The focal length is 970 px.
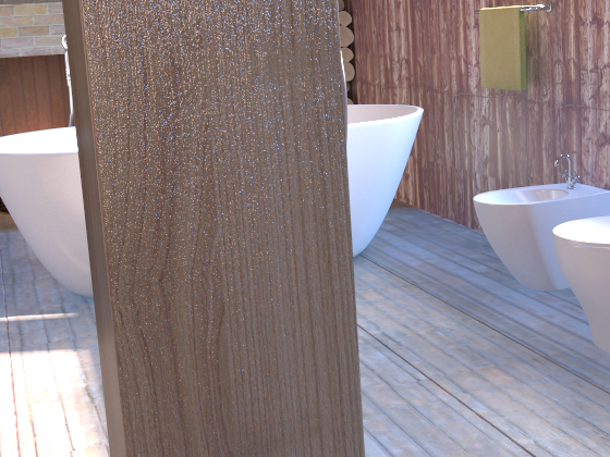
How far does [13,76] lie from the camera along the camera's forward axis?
7199 mm

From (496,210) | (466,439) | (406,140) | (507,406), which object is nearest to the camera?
(466,439)

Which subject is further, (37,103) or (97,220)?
(37,103)

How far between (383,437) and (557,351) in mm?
805

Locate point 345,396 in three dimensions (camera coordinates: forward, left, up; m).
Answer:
(1.07, -0.05, -0.18)

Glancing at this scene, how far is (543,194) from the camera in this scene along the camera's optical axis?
151 inches

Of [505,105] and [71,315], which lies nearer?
[71,315]

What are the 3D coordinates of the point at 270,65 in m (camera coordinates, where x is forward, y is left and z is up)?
(0.97, 0.03, 0.16)

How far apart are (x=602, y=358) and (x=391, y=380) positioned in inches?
26.1

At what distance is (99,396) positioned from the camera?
2983mm

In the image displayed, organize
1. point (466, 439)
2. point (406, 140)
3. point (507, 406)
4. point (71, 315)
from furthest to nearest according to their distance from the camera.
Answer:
1. point (406, 140)
2. point (71, 315)
3. point (507, 406)
4. point (466, 439)

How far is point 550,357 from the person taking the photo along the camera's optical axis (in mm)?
3008

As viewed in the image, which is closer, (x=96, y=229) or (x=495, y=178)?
(x=96, y=229)

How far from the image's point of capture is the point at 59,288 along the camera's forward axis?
14.1 feet

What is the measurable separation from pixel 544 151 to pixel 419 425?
191cm

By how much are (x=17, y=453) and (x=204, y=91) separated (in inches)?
76.7

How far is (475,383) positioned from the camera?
9.34ft

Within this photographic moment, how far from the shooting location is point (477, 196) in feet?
12.3

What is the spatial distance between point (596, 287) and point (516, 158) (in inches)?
63.1

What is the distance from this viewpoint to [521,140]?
4.31m

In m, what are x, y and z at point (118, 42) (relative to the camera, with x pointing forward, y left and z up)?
(0.93, 0.18, 0.18)

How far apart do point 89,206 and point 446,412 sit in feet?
5.79

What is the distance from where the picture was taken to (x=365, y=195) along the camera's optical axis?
164 inches
